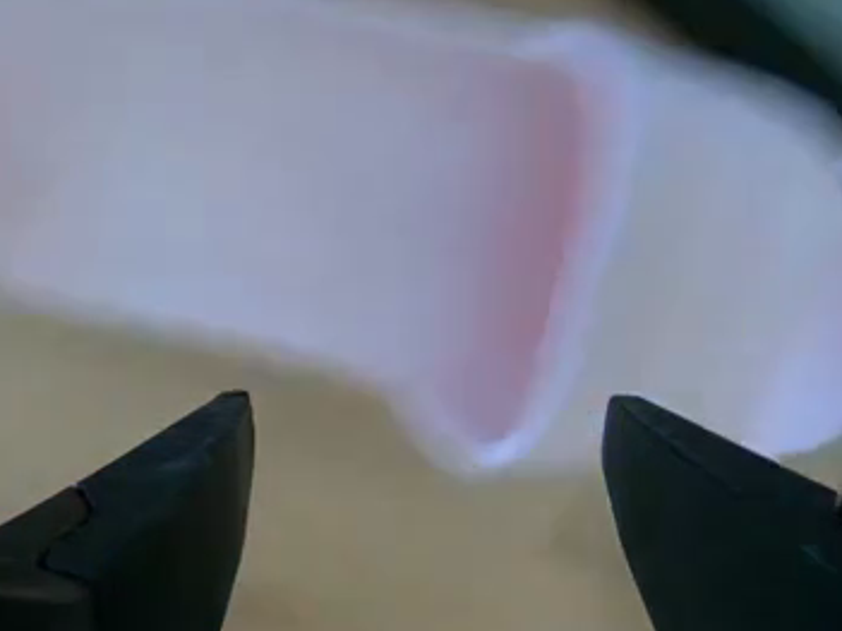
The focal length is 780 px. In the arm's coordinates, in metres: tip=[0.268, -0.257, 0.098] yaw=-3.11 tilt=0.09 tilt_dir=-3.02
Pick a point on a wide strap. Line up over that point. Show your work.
Wide strap: pixel (406, 250)
Where the gripper would land: (377, 262)
Gap right in the image ≈ 0.007 m
Gap up in the image ≈ 0.003 m
Image right, in the arm's axes = (cos(yaw), sin(yaw)) = (cos(-3.11), sin(-3.11)) = (-1.000, -0.032)
Image up, in the arm's axes = (-sin(yaw), cos(yaw)) = (0.032, -1.000)
Move = gap right × image right + gap up × image up = 0.007 × (-1.000, -0.032) + 0.003 × (0.032, -1.000) = (-0.007, -0.003) m
Target = tip + move = (0.268, -0.257) + (-0.007, -0.003) = (0.261, -0.260) m
Distance to move = √((-0.007)² + (-0.003)²) = 0.008 m
Lined up before the move (within 0.02 m)? 0.008 < 0.02, so yes
